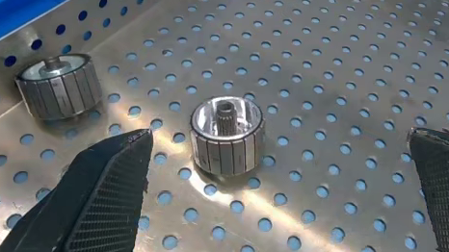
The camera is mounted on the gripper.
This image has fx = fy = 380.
- Along the viewing direction, how far away is the ribbed silver roller at (59, 86)?
- roughly 196 millimetres
- Width across the ribbed silver roller at (59, 86), please.
- roughly 38 millimetres
